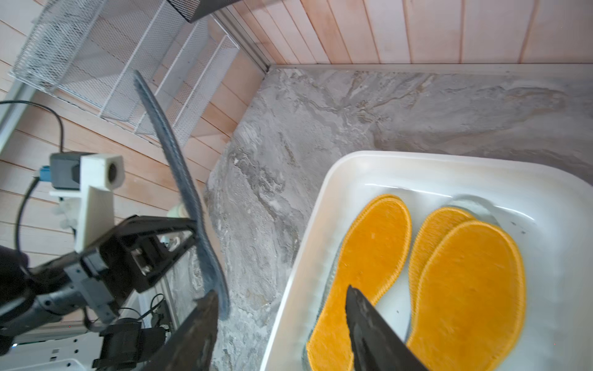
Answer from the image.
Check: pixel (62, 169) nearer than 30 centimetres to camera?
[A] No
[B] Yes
B

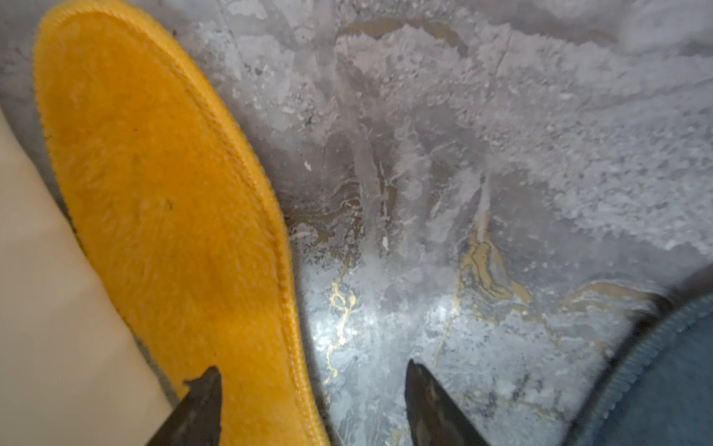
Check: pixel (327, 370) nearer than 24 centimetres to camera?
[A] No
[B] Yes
B

